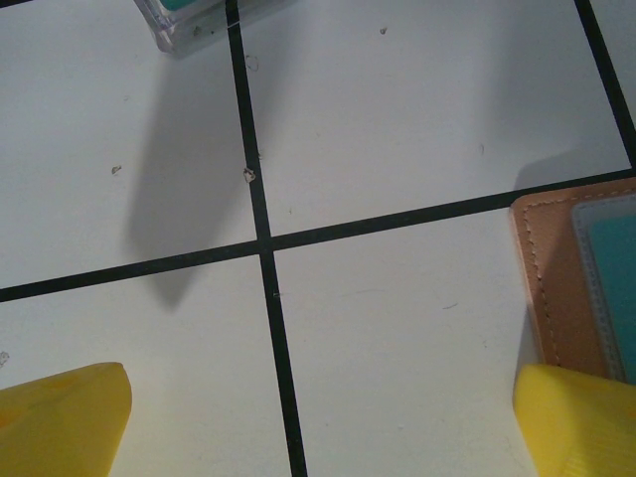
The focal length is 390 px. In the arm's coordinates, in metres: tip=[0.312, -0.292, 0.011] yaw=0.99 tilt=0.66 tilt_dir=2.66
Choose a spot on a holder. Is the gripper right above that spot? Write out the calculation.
Holder: at (549, 279)
Spot straight below the gripper: (323, 379)
Offset right in the picture ≈ 0.057 m
Offset up in the picture ≈ 0.024 m
Picture right, in the arm's axes = (cos(yaw), sin(yaw)) = (cos(0.99), sin(0.99)) = (0.549, 0.836)
Picture up, in the arm's axes = (-sin(yaw), cos(yaw)) = (-0.836, 0.549)
Move = offset right * picture right + offset up * picture up = 0.057 * (0.549, 0.836) + 0.024 * (-0.836, 0.549) = (0.011, 0.061) m
New position = tip + move = (0.312, -0.292) + (0.011, 0.061) = (0.323, -0.231) m
Distance to move = sqrt(0.011^2 + 0.061^2) = 0.062 m
Lined up (within 0.02 m)? 0.062 >= 0.02, so no
